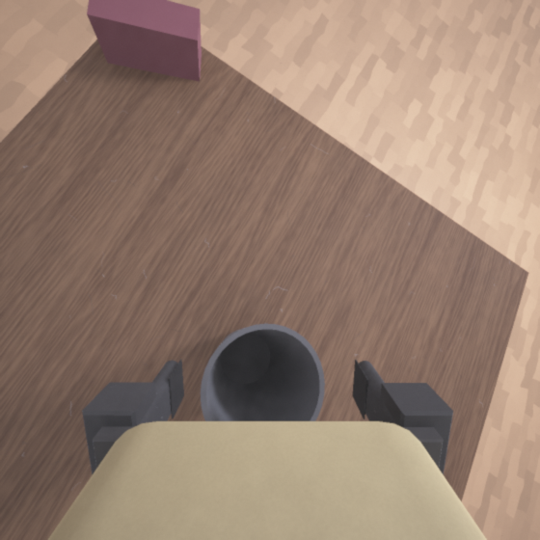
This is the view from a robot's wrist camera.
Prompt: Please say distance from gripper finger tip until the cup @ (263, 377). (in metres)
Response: I'd put it at 0.093 metres.

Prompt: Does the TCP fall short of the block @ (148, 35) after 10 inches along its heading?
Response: nope

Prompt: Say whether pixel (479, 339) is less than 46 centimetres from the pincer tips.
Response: yep

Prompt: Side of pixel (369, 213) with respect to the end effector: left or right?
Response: Pixel (369, 213)? right.

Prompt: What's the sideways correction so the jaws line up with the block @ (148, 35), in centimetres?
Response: 9.4 centimetres left, roughly.

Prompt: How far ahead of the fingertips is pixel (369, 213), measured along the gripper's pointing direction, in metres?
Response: Close to 0.157 metres.

